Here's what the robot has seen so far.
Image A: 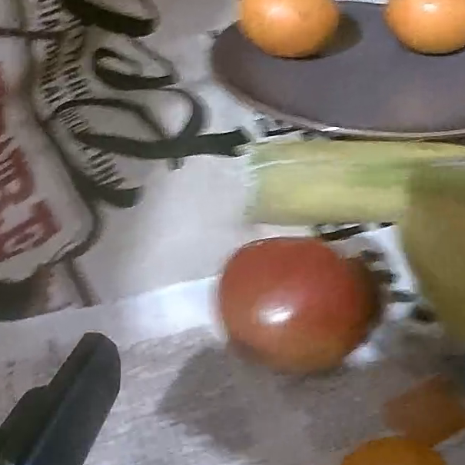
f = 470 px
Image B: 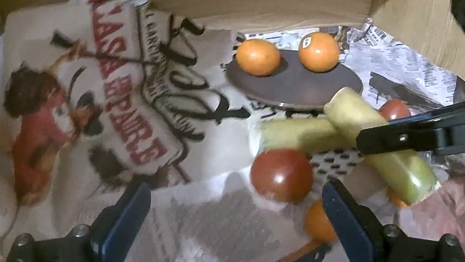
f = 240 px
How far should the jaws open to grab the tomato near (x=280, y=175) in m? The tomato near (x=280, y=175) measures 0.049 metres across.
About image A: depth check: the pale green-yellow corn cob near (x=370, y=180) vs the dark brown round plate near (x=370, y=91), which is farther Comparing the dark brown round plate near (x=370, y=91) and the pale green-yellow corn cob near (x=370, y=180), the more distant object is the dark brown round plate.
